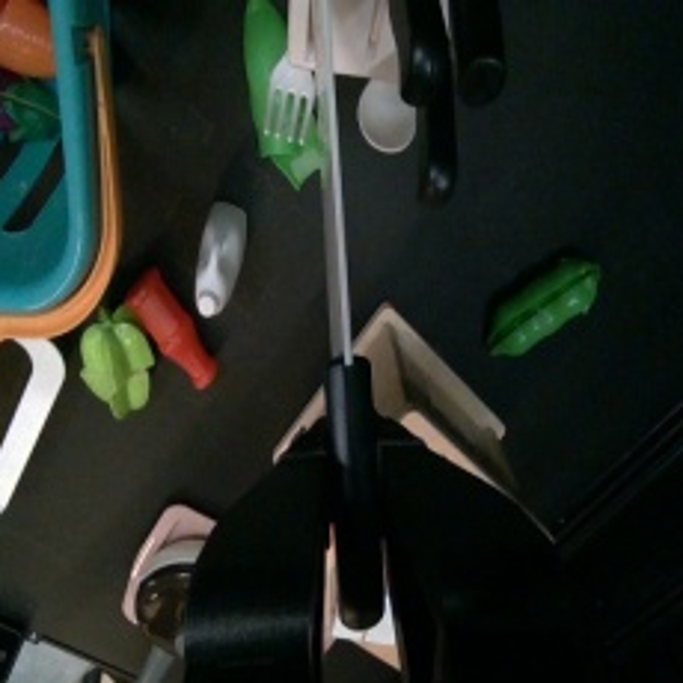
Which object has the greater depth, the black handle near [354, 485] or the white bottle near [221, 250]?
the white bottle
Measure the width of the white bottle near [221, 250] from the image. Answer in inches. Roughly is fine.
about 1 in
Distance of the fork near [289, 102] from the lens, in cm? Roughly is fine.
about 28 cm
